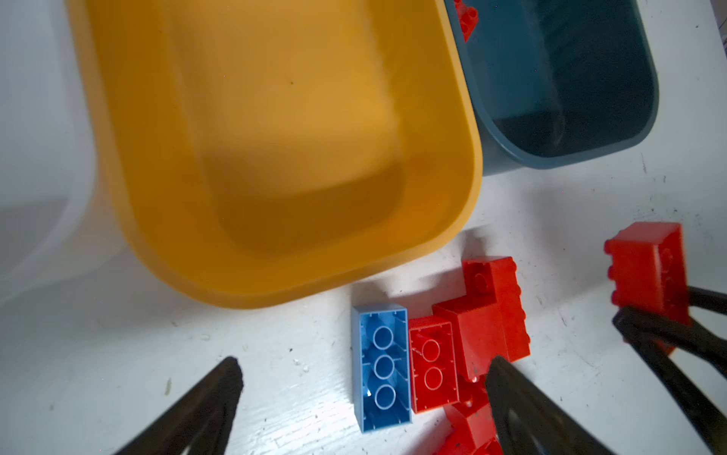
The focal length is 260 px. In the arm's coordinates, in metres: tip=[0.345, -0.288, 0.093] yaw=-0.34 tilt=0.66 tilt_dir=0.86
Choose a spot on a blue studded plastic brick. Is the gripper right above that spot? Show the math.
Blue studded plastic brick: pixel (379, 326)
Going straight down, the gripper lands at: (326, 321)
Error right in the image ≈ 0.029 m
Error up in the image ≈ 0.000 m
Image right, in the arm's axes = (cos(yaw), sin(yaw)) = (cos(-0.34), sin(-0.34)) = (0.943, -0.333)
Image up, in the arm's axes = (-sin(yaw), cos(yaw)) = (0.333, 0.943)
Move = error right × image right + error up × image up = 0.029 × (0.943, -0.333) + 0.000 × (0.333, 0.943) = (0.027, -0.010) m
New position = tip + move = (0.345, -0.288) + (0.027, -0.010) = (0.372, -0.298) m
Distance to move = √(0.027² + (-0.010)²) = 0.029 m
Lined up (within 0.02 m)? 0.029 ≥ 0.02, so no
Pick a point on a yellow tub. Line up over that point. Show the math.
Yellow tub: pixel (286, 128)
Going straight down, the gripper lands at: (326, 321)
Error right in the image ≈ -0.031 m
Error up in the image ≈ 0.120 m
Image right, in the arm's axes = (cos(yaw), sin(yaw)) = (cos(-0.34), sin(-0.34)) = (0.943, -0.333)
Image up, in the arm's axes = (-sin(yaw), cos(yaw)) = (0.333, 0.943)
Move = error right × image right + error up × image up = -0.031 × (0.943, -0.333) + 0.120 × (0.333, 0.943) = (0.011, 0.123) m
New position = tip + move = (0.345, -0.288) + (0.011, 0.123) = (0.356, -0.165) m
Distance to move = √(0.011² + 0.123²) = 0.123 m
Already lined up (within 0.02 m)? 0.123 ≥ 0.02, so no
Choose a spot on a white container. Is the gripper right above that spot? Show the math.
White container: pixel (59, 231)
Going straight down, the gripper lands at: (326, 321)
Error right in the image ≈ -0.102 m
Error up in the image ≈ 0.047 m
Image right, in the arm's axes = (cos(yaw), sin(yaw)) = (cos(-0.34), sin(-0.34)) = (0.943, -0.333)
Image up, in the arm's axes = (-sin(yaw), cos(yaw)) = (0.333, 0.943)
Move = error right × image right + error up × image up = -0.102 × (0.943, -0.333) + 0.047 × (0.333, 0.943) = (-0.081, 0.078) m
New position = tip + move = (0.345, -0.288) + (-0.081, 0.078) = (0.264, -0.210) m
Distance to move = √((-0.081)² + 0.078²) = 0.112 m
Lined up (within 0.02 m)? 0.112 ≥ 0.02, so no
